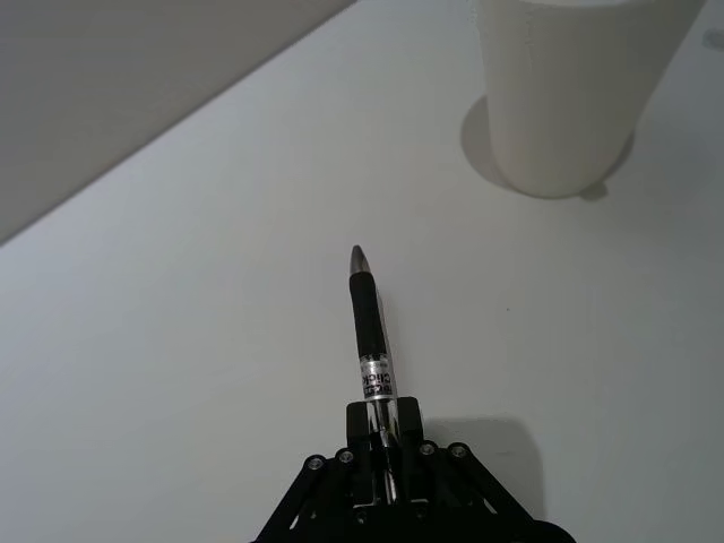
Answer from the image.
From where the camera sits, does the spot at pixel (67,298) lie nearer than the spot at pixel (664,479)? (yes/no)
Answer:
No
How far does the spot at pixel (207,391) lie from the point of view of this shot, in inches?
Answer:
8.4 inches, roughly.
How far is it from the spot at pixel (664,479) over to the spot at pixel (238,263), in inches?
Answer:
roughly 8.6 inches
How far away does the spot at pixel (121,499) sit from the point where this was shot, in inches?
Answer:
Somewhere near 7.7 inches.
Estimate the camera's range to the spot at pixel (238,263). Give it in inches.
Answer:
Its depth is about 9.8 inches.
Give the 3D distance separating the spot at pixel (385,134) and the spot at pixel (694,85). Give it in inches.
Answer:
Roughly 7.1 inches in a straight line.
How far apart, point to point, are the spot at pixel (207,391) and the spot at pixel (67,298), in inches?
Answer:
Approximately 4.6 inches.
